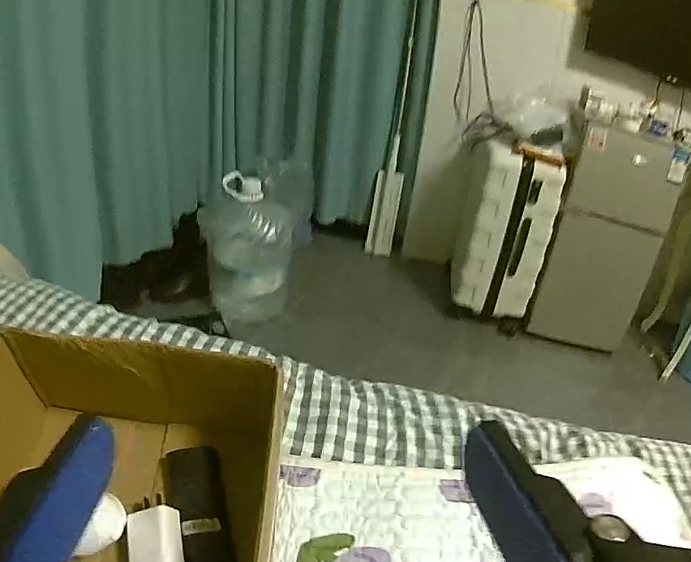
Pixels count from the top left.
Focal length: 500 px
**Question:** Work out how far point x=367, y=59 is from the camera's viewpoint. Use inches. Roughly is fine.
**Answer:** 73 inches.

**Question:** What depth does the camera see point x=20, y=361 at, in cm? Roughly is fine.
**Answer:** Estimated at 32 centimeters.

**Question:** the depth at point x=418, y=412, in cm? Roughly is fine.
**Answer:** About 45 centimeters.

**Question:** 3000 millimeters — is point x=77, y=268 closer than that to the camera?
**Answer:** yes

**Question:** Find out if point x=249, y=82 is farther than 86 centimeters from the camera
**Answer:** yes

